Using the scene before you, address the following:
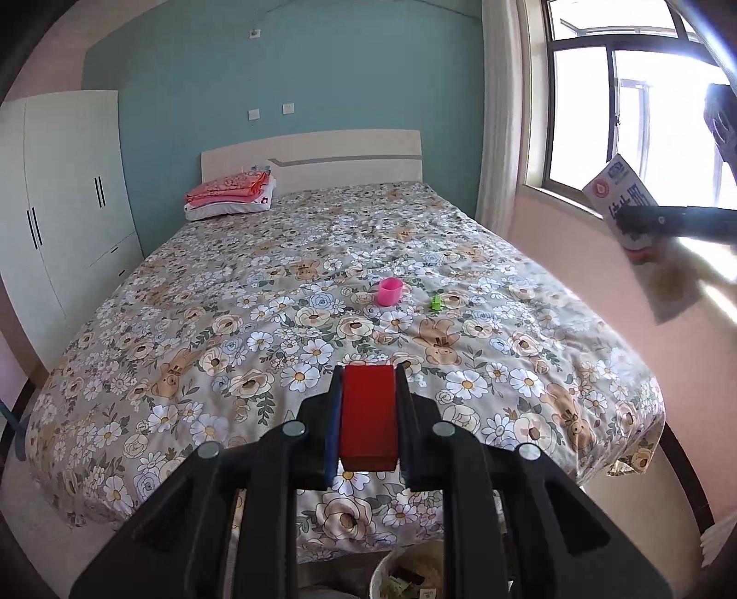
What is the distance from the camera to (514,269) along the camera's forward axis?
89.5 centimetres

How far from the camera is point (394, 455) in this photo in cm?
8.5

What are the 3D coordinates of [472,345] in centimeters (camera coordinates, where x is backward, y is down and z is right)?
(-58.8, 8.6, 22.1)

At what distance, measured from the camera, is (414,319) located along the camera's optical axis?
2.273ft

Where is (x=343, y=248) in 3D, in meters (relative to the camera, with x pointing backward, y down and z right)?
(-1.075, -0.226, -0.110)

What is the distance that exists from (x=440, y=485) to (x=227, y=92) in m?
2.589

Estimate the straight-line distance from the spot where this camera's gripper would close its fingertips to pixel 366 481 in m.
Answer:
0.315

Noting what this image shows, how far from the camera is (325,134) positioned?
6.159ft

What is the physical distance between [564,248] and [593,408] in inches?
54.90

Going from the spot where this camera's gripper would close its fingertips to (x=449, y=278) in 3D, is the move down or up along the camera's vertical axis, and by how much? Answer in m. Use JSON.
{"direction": "up", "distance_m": 0.121}

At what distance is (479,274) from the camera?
875mm

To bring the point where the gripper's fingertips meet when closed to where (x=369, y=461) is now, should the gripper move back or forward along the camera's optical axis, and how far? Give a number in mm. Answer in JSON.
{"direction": "back", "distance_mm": 43}

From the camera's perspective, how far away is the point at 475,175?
2177 mm

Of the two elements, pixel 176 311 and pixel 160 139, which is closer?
pixel 176 311

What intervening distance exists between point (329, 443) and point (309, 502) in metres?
0.358

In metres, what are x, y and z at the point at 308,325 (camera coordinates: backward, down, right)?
(-0.670, 0.046, -0.153)

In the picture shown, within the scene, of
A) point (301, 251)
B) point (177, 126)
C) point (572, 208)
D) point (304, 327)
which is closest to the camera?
point (304, 327)

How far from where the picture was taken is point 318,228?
1.309m

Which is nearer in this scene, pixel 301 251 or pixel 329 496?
pixel 329 496

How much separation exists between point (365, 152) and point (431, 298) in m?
1.709

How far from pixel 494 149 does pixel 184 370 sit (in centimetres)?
228.4

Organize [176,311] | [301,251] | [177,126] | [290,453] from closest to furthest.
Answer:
[290,453] → [176,311] → [301,251] → [177,126]

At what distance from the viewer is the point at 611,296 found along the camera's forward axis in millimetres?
1117

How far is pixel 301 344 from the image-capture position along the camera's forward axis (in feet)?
2.010

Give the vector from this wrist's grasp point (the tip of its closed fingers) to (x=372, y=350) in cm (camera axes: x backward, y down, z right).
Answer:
(-47.2, 6.0, 0.3)

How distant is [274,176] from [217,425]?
201.9cm
